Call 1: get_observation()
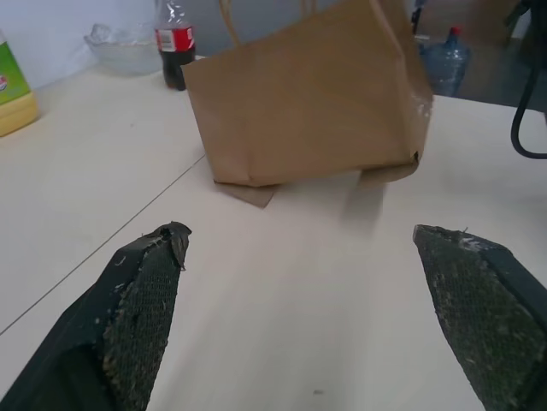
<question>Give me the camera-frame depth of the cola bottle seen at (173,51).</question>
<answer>Approx. 20.4 inches.</answer>
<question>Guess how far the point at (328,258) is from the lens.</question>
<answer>Approx. 11.4 inches.</answer>
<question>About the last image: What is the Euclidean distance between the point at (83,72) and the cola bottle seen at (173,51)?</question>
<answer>Approx. 9.1 inches.</answer>
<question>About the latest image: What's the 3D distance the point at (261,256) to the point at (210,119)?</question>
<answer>Approx. 5.4 inches.</answer>
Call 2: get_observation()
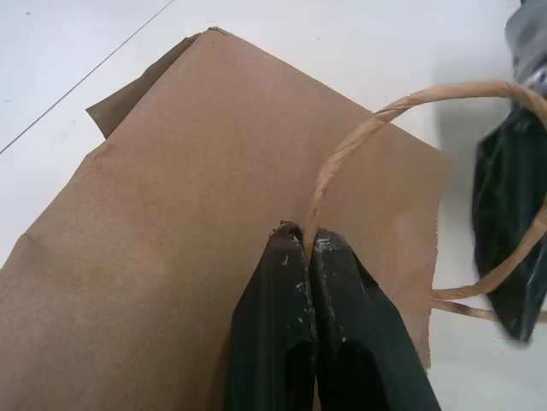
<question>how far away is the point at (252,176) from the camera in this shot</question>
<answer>Approx. 4.2 inches.</answer>
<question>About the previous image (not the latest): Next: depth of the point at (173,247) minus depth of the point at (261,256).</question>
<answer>Approx. -7.9 inches.</answer>
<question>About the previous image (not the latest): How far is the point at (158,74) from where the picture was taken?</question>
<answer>Approx. 24.0 inches.</answer>
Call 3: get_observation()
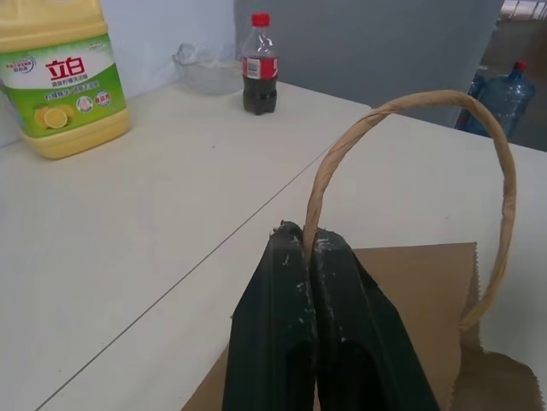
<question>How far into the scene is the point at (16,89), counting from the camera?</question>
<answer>Approx. 15.5 inches.</answer>
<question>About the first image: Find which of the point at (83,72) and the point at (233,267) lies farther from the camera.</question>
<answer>The point at (83,72).</answer>
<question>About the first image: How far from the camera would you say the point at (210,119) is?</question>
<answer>Approx. 12.5 inches.</answer>
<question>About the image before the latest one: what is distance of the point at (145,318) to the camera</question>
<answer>Approx. 3.3 inches.</answer>
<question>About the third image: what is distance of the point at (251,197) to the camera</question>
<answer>Approx. 16.1 inches.</answer>
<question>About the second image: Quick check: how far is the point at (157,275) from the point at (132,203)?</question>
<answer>Approx. 0.9 inches.</answer>
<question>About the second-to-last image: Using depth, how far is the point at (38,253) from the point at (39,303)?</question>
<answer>Approx. 0.5 inches.</answer>
